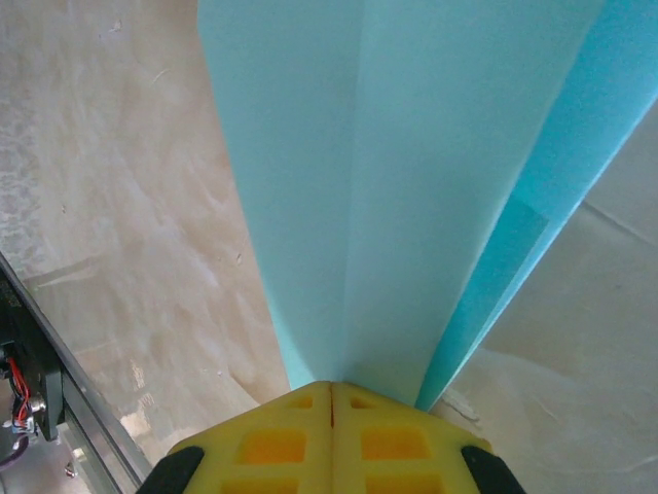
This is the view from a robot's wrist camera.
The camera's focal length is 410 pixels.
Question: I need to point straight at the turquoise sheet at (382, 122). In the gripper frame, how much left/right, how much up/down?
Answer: 0.9cm right, 6.1cm up

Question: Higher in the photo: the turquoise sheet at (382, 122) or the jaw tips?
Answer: the turquoise sheet at (382, 122)

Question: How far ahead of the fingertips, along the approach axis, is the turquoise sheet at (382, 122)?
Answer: 0.9cm

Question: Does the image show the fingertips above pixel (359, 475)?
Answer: yes

